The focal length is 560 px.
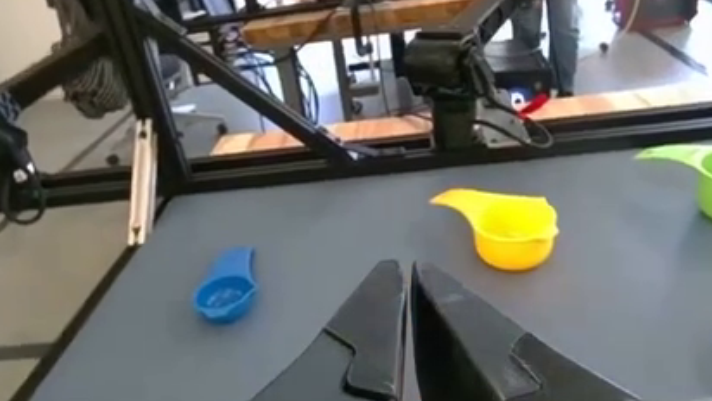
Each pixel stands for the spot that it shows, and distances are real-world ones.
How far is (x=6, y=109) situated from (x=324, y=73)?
189.1cm

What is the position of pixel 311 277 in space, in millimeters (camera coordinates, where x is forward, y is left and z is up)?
(529, 41, -72)

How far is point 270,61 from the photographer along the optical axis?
2.127 metres

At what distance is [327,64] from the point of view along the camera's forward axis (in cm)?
253.4

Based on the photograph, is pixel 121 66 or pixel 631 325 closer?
pixel 631 325

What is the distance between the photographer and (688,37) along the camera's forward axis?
13.307ft

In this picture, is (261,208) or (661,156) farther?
(261,208)

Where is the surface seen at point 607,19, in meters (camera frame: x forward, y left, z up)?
(4.497, -2.044, 1.467)

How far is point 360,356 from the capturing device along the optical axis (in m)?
0.067

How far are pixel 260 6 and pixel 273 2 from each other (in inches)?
3.00

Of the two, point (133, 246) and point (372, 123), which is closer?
point (133, 246)

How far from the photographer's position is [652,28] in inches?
171.62

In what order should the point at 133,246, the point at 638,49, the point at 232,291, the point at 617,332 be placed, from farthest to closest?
the point at 638,49 > the point at 133,246 > the point at 232,291 > the point at 617,332

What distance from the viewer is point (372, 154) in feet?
2.290

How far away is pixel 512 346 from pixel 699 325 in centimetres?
40.6

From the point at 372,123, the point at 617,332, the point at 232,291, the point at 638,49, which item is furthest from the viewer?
the point at 638,49

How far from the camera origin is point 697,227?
499 millimetres

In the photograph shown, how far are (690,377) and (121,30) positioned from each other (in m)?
0.642

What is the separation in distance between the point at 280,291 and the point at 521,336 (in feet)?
1.500

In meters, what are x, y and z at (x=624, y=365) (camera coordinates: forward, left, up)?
(0.378, -0.183, -0.112)

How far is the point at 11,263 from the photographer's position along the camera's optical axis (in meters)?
2.412

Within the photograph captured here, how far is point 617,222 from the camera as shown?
526 mm

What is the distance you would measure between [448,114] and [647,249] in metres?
0.275
